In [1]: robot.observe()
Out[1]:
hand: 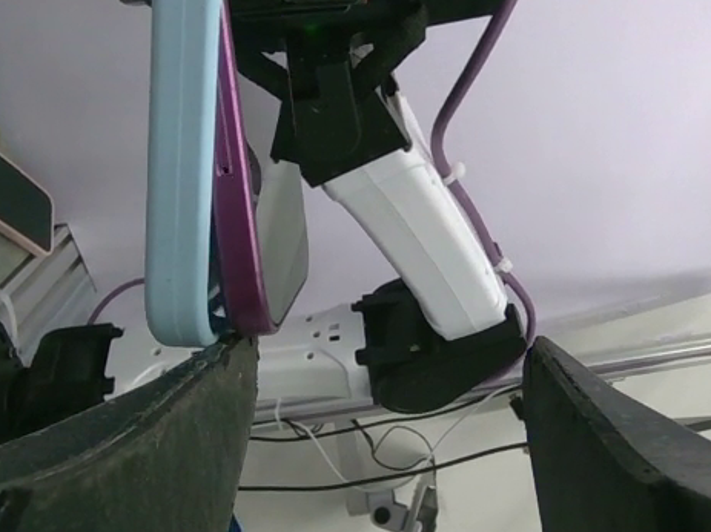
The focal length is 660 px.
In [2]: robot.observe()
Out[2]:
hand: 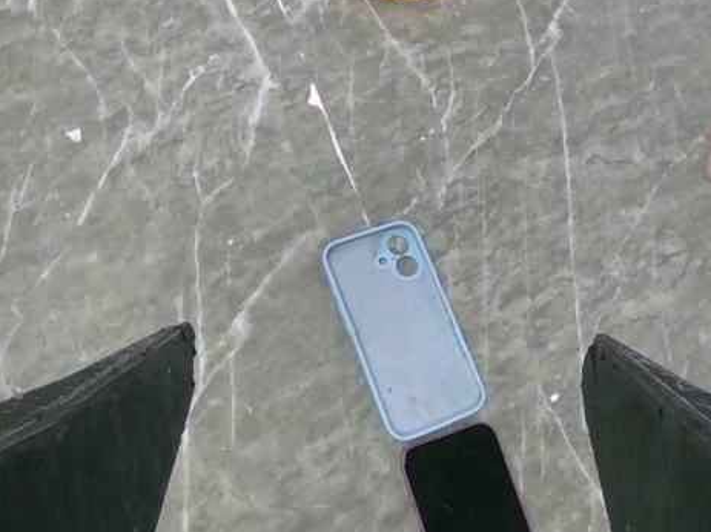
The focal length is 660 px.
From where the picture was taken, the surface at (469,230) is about 20.3 inches away.
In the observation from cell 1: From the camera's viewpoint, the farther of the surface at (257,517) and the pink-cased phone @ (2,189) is the surface at (257,517).
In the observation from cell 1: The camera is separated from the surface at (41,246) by 28.3 inches.
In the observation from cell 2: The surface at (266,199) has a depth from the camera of 19.6 inches.
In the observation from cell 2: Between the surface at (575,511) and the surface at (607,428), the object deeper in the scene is the surface at (575,511).
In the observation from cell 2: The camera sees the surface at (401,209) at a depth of 20.1 inches.
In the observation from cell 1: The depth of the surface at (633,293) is 36.4 inches.
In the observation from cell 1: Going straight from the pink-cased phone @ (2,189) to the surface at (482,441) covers 25.7 inches.
